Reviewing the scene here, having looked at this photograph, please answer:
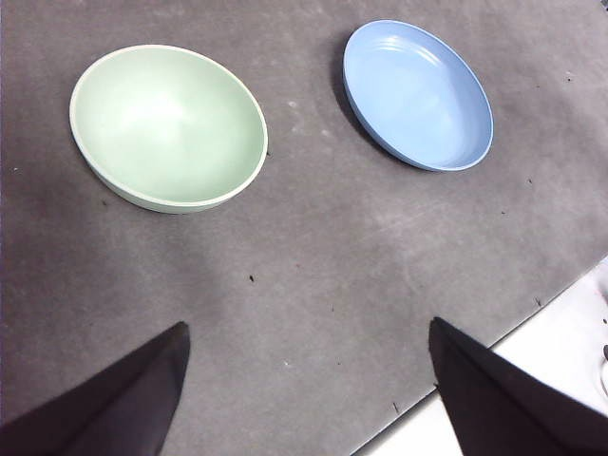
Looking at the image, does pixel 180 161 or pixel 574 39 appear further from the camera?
pixel 574 39

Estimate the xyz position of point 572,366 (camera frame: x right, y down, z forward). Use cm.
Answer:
(27.7, 14.6, 45.9)

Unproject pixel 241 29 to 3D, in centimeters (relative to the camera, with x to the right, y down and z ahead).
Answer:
(-7.2, -20.6, 45.0)

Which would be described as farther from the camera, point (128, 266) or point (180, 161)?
point (180, 161)

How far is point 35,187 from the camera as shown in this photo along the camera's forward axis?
0.312m

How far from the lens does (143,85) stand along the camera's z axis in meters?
0.341

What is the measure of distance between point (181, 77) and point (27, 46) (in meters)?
0.128

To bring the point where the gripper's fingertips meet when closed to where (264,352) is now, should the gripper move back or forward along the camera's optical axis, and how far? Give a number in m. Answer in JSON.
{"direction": "forward", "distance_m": 0.209}

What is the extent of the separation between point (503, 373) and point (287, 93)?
396mm

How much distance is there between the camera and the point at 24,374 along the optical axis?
268mm

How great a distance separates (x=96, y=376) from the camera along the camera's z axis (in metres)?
0.090

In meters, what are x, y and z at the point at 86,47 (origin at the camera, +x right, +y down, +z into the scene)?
(-0.192, -0.156, 0.371)

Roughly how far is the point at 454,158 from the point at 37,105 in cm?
40.8

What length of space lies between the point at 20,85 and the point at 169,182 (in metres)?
0.136

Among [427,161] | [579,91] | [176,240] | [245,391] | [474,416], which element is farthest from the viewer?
[579,91]

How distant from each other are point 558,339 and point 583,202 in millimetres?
216

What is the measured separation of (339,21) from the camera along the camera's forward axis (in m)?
0.518

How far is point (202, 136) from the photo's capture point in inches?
14.42

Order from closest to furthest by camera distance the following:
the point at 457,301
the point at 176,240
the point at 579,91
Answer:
the point at 176,240
the point at 457,301
the point at 579,91

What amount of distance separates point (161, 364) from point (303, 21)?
47.4 centimetres

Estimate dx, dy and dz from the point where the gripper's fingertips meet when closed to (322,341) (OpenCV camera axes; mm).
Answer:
(8, 63, 232)

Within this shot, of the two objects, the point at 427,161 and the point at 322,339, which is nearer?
the point at 322,339

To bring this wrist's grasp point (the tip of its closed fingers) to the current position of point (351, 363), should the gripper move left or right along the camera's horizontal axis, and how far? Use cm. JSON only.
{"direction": "right", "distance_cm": 3.3}

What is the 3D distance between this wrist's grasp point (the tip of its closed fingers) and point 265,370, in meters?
0.222

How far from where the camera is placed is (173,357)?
0.357ft

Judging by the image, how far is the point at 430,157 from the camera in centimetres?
48.3

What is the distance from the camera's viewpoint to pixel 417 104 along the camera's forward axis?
1.676 ft
